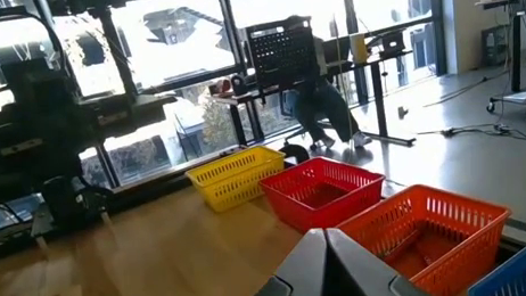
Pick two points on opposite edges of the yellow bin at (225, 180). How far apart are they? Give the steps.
Physical size: about 14.6 cm
Edge pixels: (199, 193), (282, 161)
Size in pixels = sqrt((282 - 199)^2 + (193 - 161)^2) = 89 px
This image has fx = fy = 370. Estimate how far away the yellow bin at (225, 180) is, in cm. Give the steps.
Depth = focal length * physical size / size in pixels = 370 * 14.6 / 89 = 60.7 cm
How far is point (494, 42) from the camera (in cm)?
527.0
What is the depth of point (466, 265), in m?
0.33
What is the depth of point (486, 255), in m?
0.34
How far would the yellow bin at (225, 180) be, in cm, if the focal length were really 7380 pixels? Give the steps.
Depth = focal length * physical size / size in pixels = 7380 * 14.6 / 89 = 1210.7 cm
